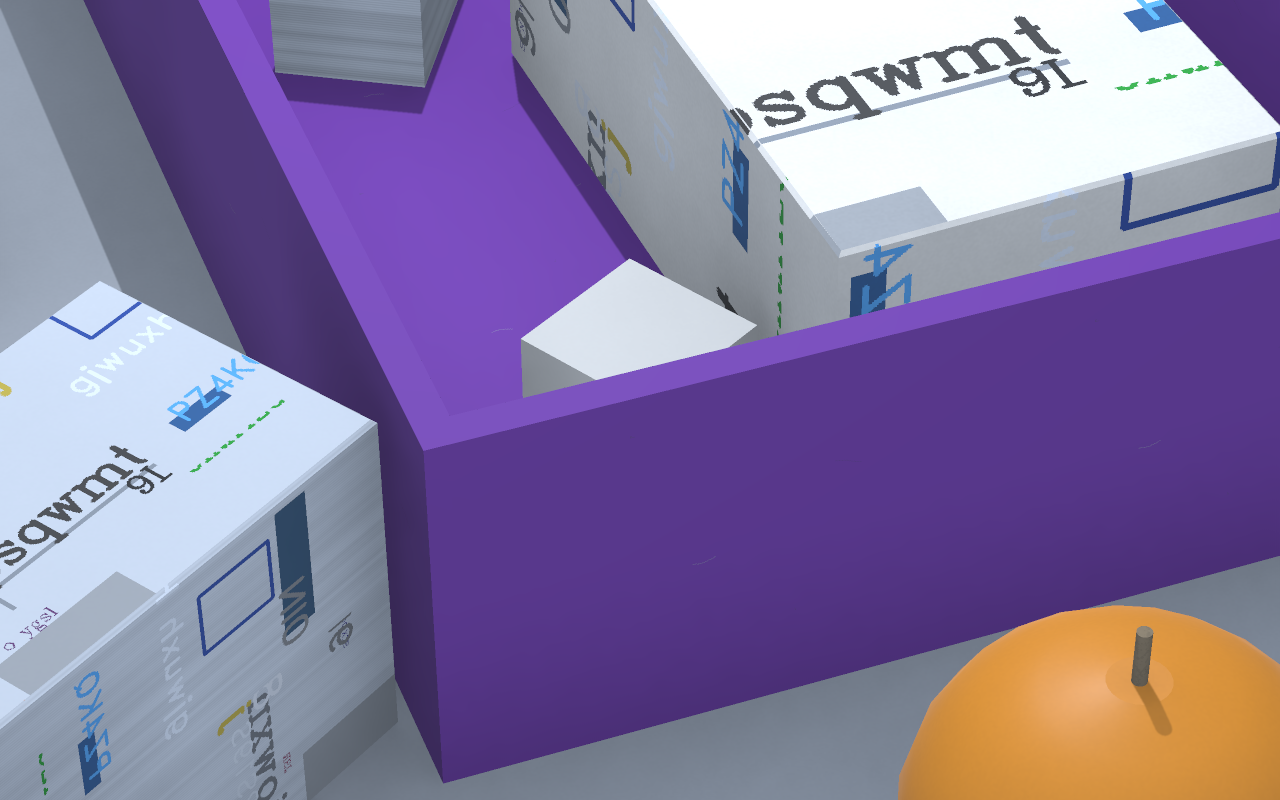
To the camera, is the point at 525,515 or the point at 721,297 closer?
the point at 525,515

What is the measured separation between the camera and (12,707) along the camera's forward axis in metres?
0.556

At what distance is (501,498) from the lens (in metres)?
0.603

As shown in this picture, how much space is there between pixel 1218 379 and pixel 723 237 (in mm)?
102

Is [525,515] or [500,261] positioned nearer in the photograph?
[525,515]

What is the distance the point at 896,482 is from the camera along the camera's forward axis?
2.077 feet

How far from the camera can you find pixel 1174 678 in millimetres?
565

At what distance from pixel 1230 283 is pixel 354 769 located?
0.169 meters

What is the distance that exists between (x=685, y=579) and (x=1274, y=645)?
0.110m

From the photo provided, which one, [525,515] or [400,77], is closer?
[525,515]

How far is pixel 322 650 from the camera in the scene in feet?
2.032

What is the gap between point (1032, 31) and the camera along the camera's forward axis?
69.4cm

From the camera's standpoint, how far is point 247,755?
2.012 feet

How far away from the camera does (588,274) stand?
2.424ft

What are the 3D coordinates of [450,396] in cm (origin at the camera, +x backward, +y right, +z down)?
(-71.1, -3.6, -0.1)

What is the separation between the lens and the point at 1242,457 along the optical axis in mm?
660

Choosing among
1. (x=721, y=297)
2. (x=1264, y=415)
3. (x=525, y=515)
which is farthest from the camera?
(x=721, y=297)

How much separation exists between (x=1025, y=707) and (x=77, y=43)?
32.2cm

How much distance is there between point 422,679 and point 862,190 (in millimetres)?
115

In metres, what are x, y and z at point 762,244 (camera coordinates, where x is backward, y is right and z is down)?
(-0.679, 0.022, -0.028)

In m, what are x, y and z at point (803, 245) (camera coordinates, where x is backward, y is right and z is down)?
(-0.659, 0.029, -0.027)

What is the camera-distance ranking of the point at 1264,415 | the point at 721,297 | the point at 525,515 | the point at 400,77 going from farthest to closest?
the point at 400,77, the point at 721,297, the point at 1264,415, the point at 525,515

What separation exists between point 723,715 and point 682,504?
5.0 centimetres
